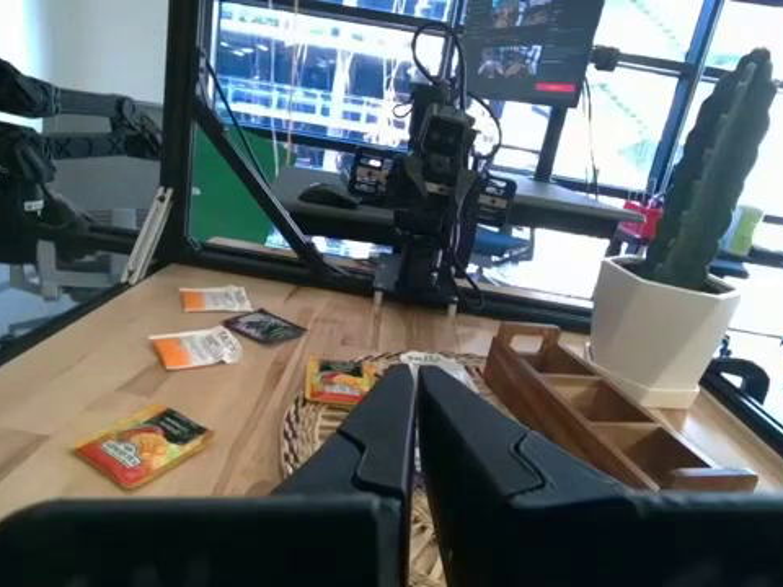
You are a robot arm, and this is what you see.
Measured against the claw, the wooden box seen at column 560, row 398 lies right.
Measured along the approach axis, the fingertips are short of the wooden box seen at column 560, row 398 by 11.4 inches.
